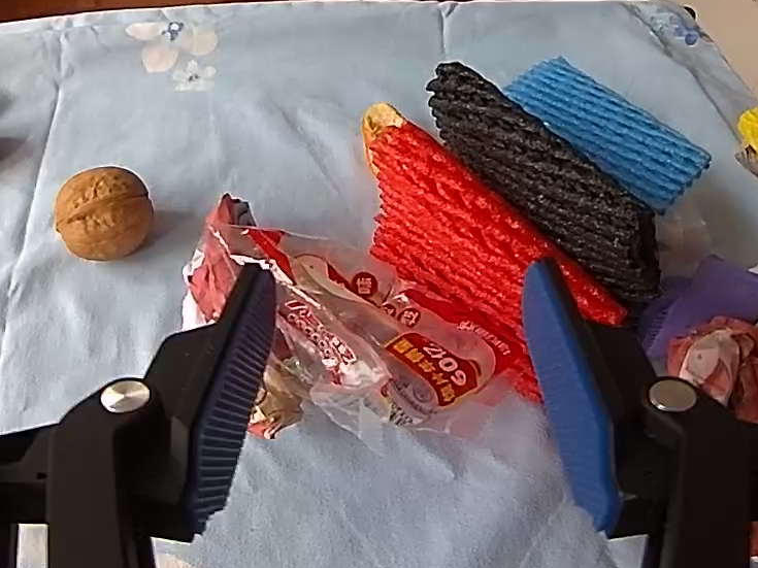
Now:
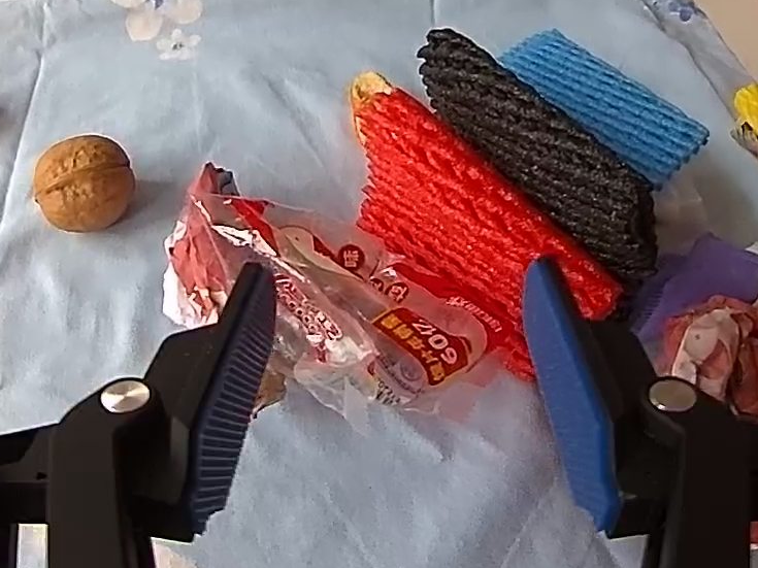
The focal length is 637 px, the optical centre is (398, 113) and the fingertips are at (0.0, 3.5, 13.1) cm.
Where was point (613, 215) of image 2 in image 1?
[615, 242]
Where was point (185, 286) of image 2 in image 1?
[203, 312]
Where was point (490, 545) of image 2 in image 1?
[501, 560]
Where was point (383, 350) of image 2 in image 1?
[396, 373]
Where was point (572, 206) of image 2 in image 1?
[577, 233]
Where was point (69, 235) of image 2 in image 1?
[90, 263]
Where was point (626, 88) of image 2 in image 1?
[630, 115]
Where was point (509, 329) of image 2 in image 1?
[518, 352]
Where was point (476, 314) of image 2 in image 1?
[486, 338]
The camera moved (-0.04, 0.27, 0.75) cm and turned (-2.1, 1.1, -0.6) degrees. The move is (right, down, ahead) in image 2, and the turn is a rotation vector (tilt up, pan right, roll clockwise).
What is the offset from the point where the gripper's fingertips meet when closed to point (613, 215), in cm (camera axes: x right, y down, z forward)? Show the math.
Same point in image 1: (615, 242)
Lens distortion: too large to triangulate
Estimated depth ~ 15.6 cm
Right of the camera ~ 5.5 cm
Down from the camera ~ 2.6 cm
From the fingertips = (right, down, depth) - fingertips = (5.5, 2.6, 15.6) - (0.0, 3.5, 13.1) = (5.5, -0.9, 2.5) cm
If I closed now, would that point be between the fingertips? no
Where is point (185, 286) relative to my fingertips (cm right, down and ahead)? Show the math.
Same point in image 1: (203, 312)
Lens distortion: too large to triangulate
Estimated depth ~ 18.8 cm
Right of the camera ~ -6.8 cm
Down from the camera ~ 5.4 cm
From the fingertips = (right, down, depth) - fingertips = (-6.8, 5.4, 18.8) - (0.0, 3.5, 13.1) = (-6.8, 1.9, 5.7) cm
If I closed now, would that point be between the fingertips? no
